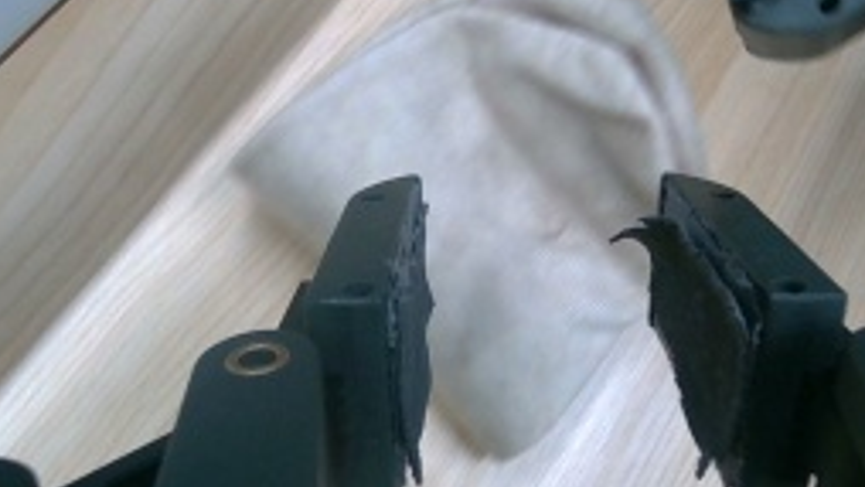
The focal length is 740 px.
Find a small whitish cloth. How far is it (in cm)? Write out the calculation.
Position in the image: (512, 97)
Edges: (388, 29), (638, 322)
Apparent size = sqrt((638 - 388)**2 + (322 - 29)**2) = 385 px
True size ~ 9.6 cm
Depth = focal length * true size / apparent size = 740 * 9.6 / 385 = 18.5 cm
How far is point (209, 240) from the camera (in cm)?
16.2
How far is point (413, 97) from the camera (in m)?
0.181
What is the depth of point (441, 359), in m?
0.170
